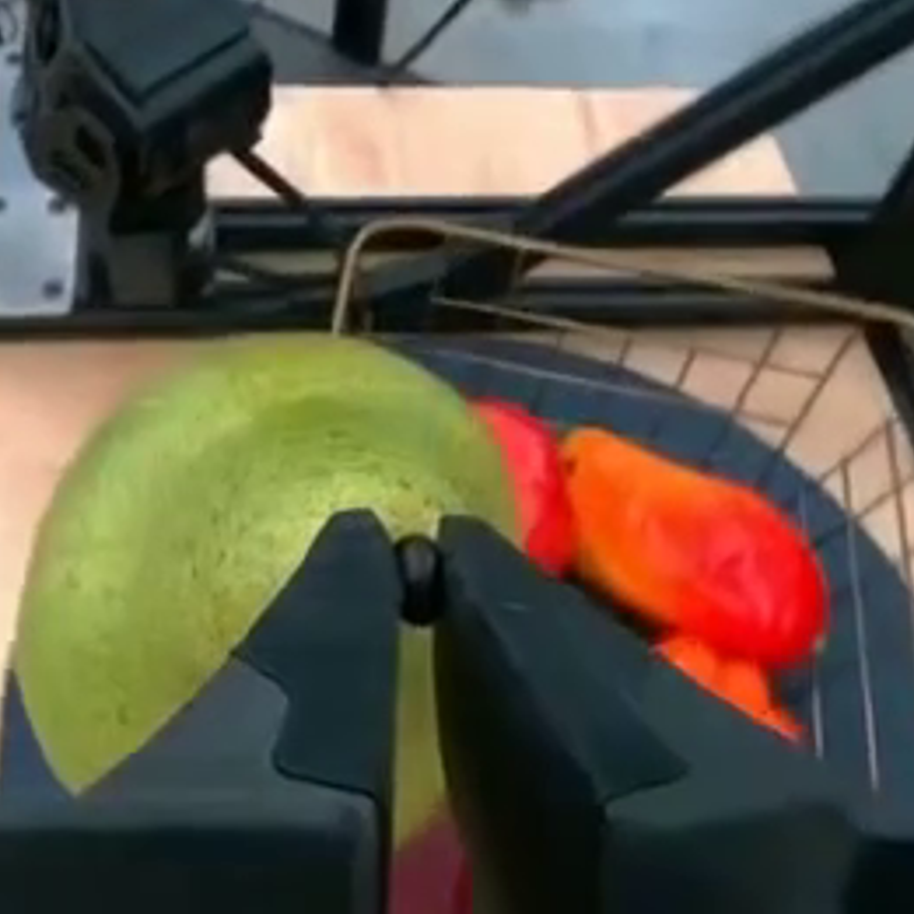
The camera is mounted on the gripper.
(1) For my lab report, what is the width of the pepper seen at x=698, y=555? (in centimeters) Answer in JSON.
Solution: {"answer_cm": 5.9}
(2) What's the real length of the pepper seen at x=698, y=555, longest dimension? (in centimeters) Answer in JSON.
Solution: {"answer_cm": 9.7}
(3) Let me know the depth of the pepper seen at x=698, y=555. (in centimeters) Answer in JSON.
Solution: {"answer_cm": 40.6}
